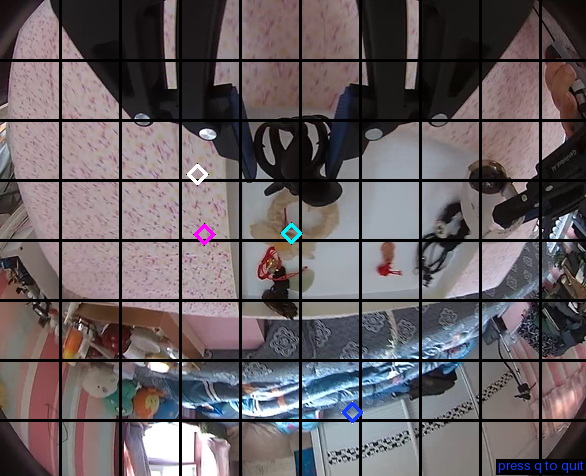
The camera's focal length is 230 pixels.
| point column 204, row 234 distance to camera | 9 inches. |
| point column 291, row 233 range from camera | 8 inches. |
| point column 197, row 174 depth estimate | 8 inches. |
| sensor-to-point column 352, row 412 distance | 65 inches. |
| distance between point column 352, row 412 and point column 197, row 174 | 95 inches. |
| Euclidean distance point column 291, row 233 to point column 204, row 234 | 4 inches. |
